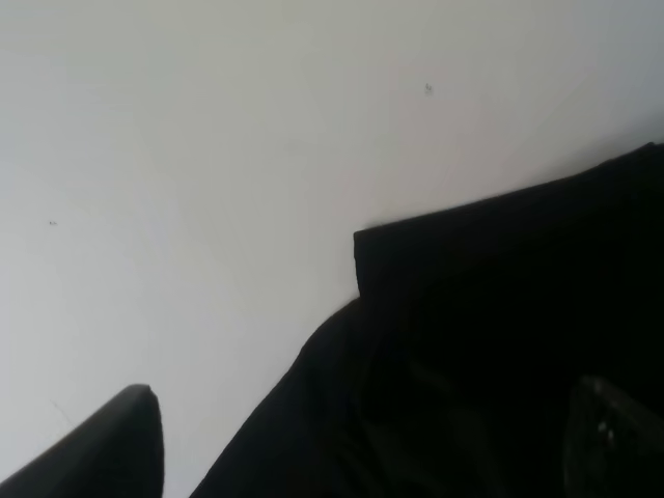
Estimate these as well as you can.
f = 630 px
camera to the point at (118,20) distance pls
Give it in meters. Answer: ~0.234 meters.
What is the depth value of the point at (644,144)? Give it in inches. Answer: ~9.9 inches.
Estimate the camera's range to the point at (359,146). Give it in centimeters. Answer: ~24.5 centimeters.
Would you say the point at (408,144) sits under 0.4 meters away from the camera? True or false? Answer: True.
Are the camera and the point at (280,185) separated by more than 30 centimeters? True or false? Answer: False.
